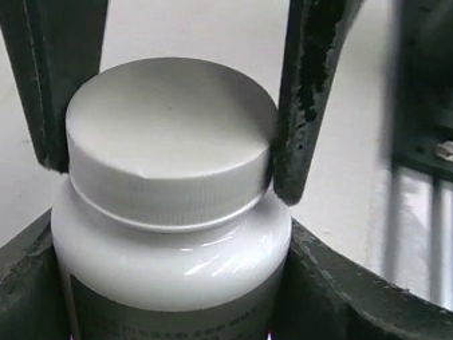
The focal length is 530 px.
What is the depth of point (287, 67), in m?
0.082
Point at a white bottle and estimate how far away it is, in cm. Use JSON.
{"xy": [173, 230], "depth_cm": 8.8}
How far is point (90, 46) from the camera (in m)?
0.111
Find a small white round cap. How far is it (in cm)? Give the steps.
Location: (169, 135)
Edges: (69, 144), (270, 144)
Span in pixels = 270 − 69 = 201 px
Physical span ≈ 3.4 cm
Depth = focal length × physical span ÷ span in pixels = 530 × 3.4 ÷ 201 = 9.0 cm
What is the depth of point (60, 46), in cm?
9.6
